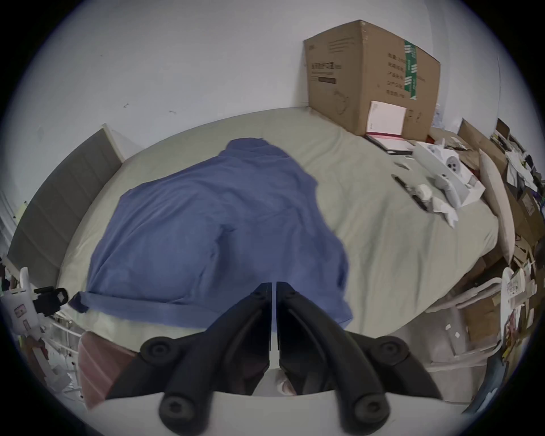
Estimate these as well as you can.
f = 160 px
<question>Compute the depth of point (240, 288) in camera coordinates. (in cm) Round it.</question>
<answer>22</answer>
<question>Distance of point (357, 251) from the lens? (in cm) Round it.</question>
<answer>24</answer>
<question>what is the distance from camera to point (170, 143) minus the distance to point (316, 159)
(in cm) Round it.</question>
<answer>34</answer>
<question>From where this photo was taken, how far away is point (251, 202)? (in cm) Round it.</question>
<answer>33</answer>
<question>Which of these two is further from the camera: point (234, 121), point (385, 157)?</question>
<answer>point (234, 121)</answer>
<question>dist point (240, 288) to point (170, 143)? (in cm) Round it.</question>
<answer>96</answer>
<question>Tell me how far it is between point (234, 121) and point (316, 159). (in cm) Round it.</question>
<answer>65</answer>
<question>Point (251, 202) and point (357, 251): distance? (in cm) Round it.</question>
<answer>22</answer>
